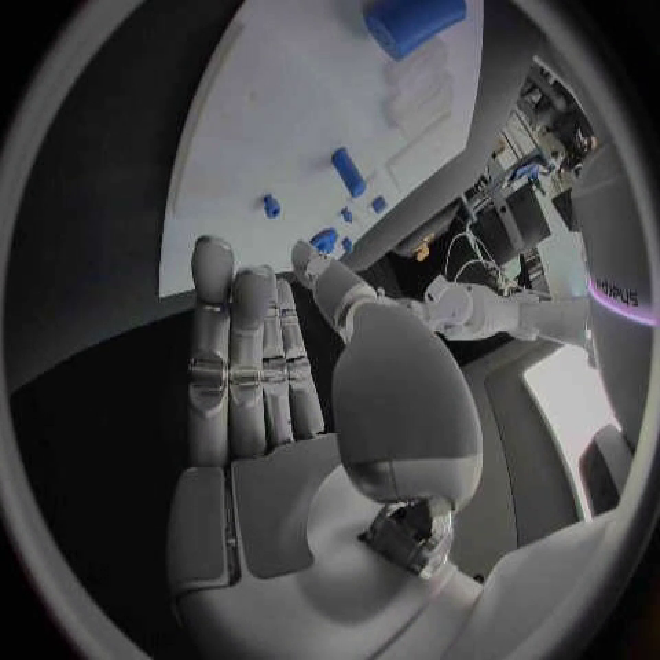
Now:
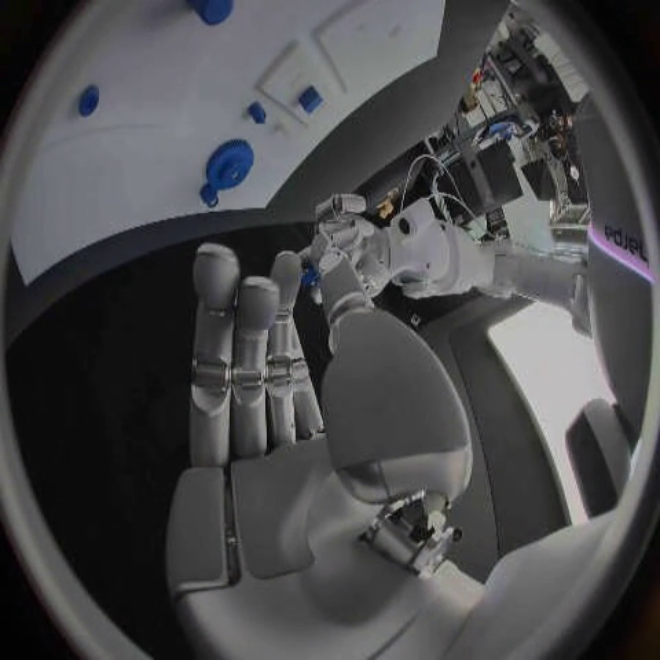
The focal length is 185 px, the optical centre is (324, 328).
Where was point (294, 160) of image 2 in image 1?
[359, 233]
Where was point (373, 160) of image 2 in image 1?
[415, 221]
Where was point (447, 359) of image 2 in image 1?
[481, 402]
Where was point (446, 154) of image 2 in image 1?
[478, 200]
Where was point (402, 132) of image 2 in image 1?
[439, 199]
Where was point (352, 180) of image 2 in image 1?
[397, 237]
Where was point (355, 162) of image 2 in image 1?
[401, 226]
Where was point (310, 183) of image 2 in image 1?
[365, 244]
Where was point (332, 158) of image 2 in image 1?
[384, 227]
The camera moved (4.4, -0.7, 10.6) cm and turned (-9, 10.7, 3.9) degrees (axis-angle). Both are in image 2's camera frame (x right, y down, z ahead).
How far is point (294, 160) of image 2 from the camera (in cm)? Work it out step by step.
In image 1: (359, 233)
Lens distortion: too large to triangulate
Depth ≈ 25.9 cm
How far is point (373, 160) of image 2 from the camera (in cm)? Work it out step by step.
In image 1: (415, 221)
Lens distortion: too large to triangulate
Depth ≈ 45.2 cm
